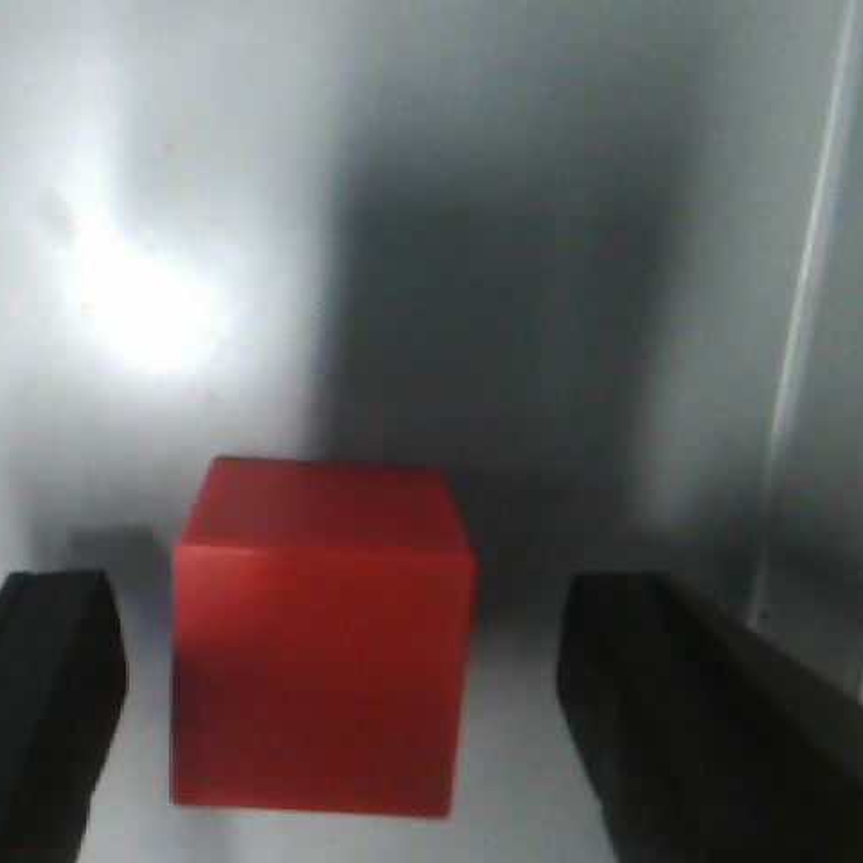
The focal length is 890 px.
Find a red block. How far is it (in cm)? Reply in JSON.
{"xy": [322, 576], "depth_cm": 10.5}
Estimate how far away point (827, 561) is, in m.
0.138
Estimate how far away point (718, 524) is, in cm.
13.9
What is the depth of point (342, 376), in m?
0.134
